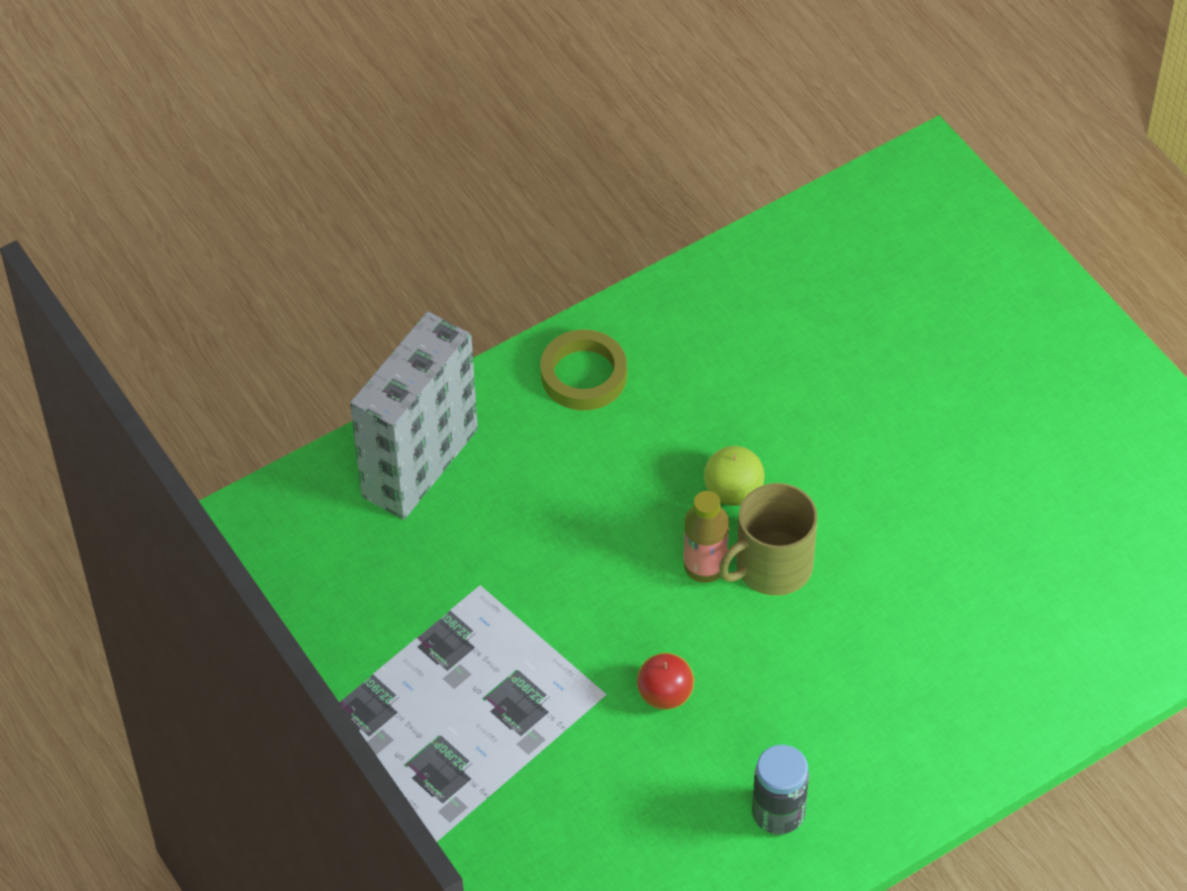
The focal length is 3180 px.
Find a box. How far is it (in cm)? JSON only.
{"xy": [414, 415], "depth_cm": 366.6}
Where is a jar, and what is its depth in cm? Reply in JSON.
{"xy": [779, 789], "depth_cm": 345.5}
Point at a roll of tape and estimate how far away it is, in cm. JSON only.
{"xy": [581, 345], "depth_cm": 391.8}
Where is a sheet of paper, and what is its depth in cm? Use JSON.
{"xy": [467, 708], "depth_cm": 363.7}
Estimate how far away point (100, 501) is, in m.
3.470
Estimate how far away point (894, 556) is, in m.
3.750
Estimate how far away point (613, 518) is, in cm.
378.5
